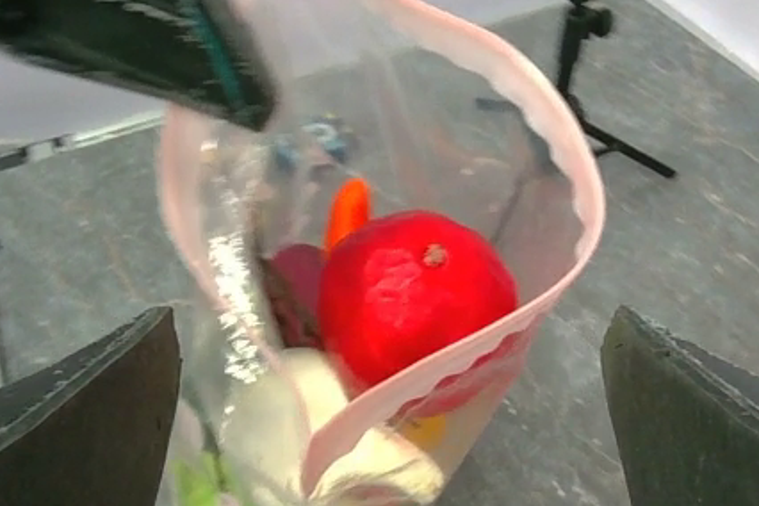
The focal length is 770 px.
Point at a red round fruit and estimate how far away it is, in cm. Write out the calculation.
Position in the image: (416, 280)
Endpoints: (320, 331), (488, 242)
Size in the image = sqrt((488 - 320)^2 + (331 - 242)^2) = 190 px
Actual size ≈ 6.3 cm
Distance = focal length * actual size / size in the image = 770 * 6.3 / 190 = 25.5 cm
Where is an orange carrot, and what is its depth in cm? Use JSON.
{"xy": [342, 209], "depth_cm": 28.8}
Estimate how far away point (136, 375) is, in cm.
12.3
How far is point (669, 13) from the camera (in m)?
0.83
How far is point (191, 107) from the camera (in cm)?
22.6
